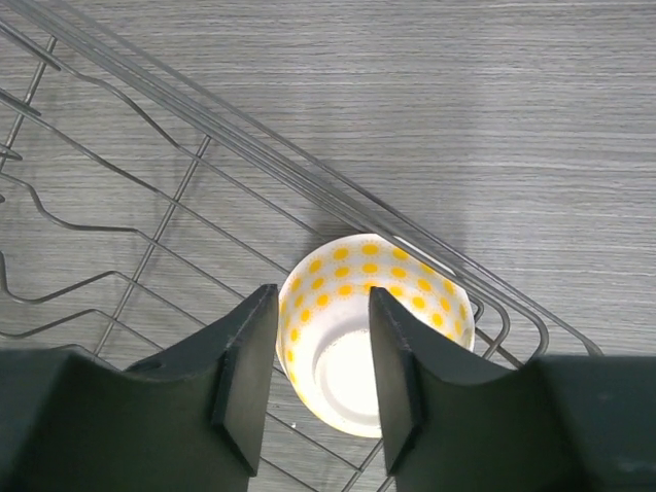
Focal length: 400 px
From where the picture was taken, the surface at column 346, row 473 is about 11 inches away.
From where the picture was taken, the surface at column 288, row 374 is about 9 inches away.
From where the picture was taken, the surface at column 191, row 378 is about 2 inches away.
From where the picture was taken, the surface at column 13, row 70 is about 10 inches away.
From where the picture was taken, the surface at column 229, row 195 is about 10 inches away.
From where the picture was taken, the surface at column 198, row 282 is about 11 inches away.
